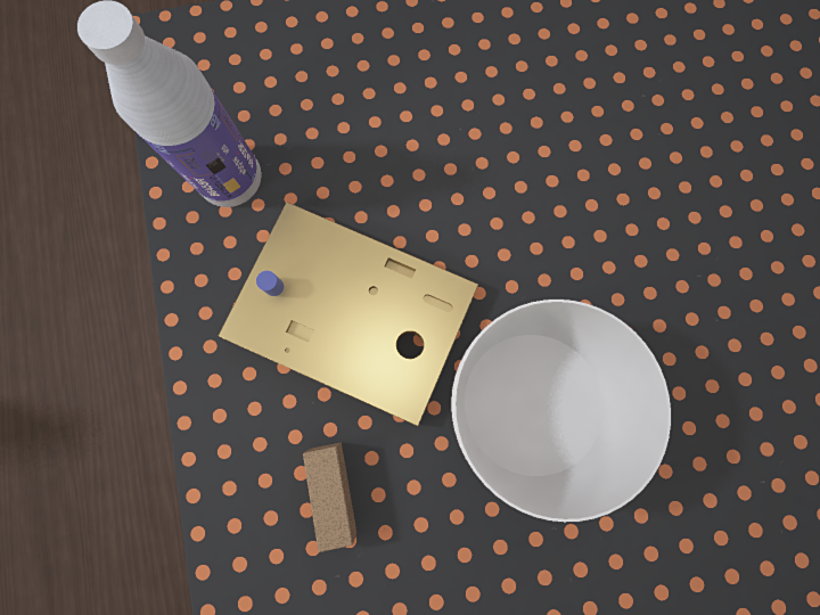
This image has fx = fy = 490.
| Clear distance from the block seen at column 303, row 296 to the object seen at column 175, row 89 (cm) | 3.8 centimetres |
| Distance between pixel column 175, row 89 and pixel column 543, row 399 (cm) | 35.8 centimetres |
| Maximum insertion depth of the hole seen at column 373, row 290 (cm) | 0.8 centimetres |
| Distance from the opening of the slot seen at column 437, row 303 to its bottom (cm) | 0.6 centimetres |
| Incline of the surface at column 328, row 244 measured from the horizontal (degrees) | 0 deg |
